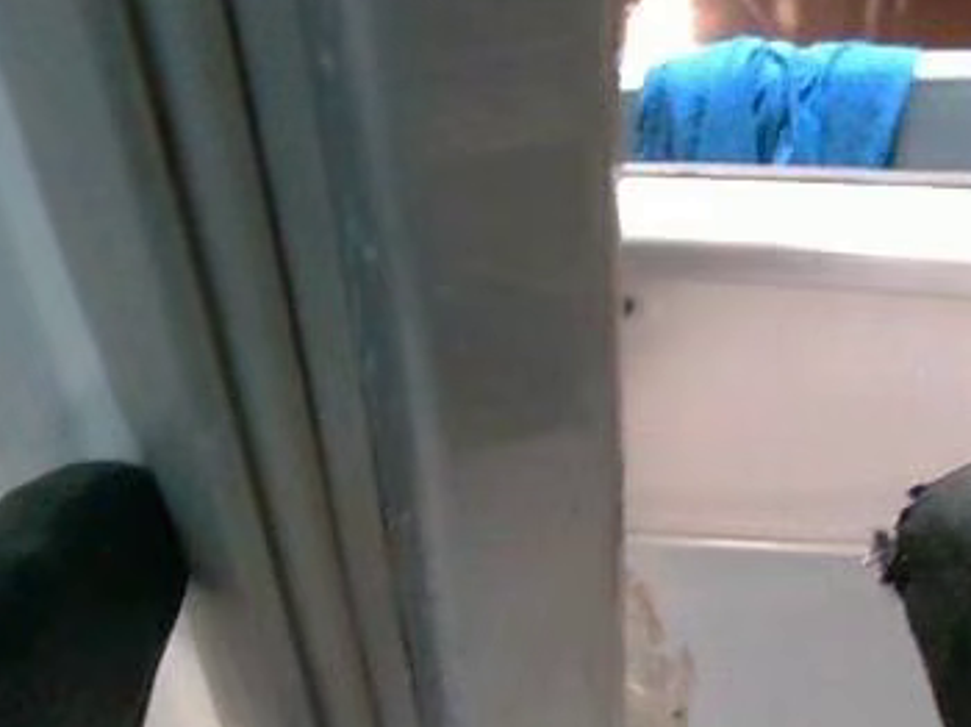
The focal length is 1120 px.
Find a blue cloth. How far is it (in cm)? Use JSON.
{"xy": [747, 101], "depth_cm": 54.9}
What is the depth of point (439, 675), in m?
0.098
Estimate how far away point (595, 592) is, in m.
0.105
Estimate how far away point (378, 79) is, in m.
0.066
